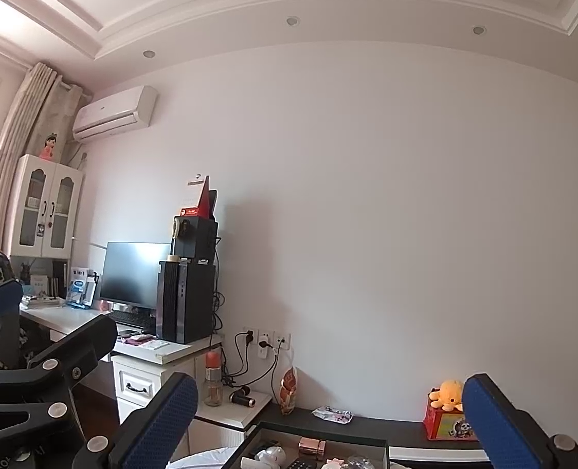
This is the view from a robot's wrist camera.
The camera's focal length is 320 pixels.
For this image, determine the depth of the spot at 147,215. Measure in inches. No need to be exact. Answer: 74 inches.
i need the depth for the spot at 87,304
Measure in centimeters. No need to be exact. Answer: 185 centimeters.
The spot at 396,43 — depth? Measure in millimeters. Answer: 1653 millimeters.
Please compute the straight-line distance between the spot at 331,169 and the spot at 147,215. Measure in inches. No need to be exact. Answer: 46 inches.
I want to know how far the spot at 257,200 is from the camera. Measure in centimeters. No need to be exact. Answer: 169 centimeters.
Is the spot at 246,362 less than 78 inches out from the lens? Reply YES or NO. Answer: YES.
